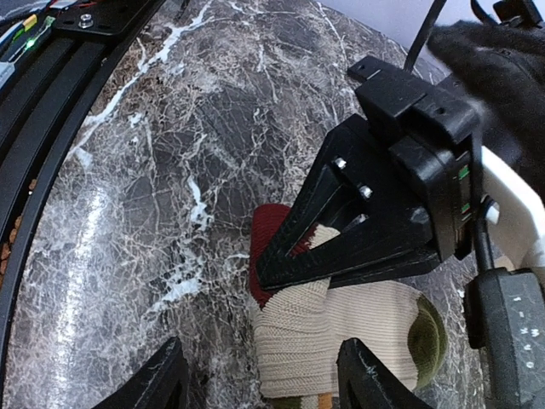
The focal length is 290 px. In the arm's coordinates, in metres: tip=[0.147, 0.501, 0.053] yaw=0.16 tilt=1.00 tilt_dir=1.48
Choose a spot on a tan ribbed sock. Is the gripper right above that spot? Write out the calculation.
Tan ribbed sock: at (303, 324)
Spot straight below the gripper: (234, 353)
Offset right in the image: about 0.022 m
Offset up in the image: about 0.013 m
Image right, in the arm's axes = (cos(yaw), sin(yaw)) = (cos(0.16), sin(0.16)) = (0.987, 0.159)
Image up, in the arm's axes = (-sin(yaw), cos(yaw)) = (-0.159, 0.987)
Move = offset right * image right + offset up * image up = 0.022 * (0.987, 0.159) + 0.013 * (-0.159, 0.987) = (0.020, 0.016) m
New position = tip + move = (0.147, 0.501) + (0.020, 0.016) = (0.167, 0.517) m
Distance to move = sqrt(0.020^2 + 0.016^2) = 0.026 m
Lined up (within 0.02 m)? 0.026 >= 0.02, so no
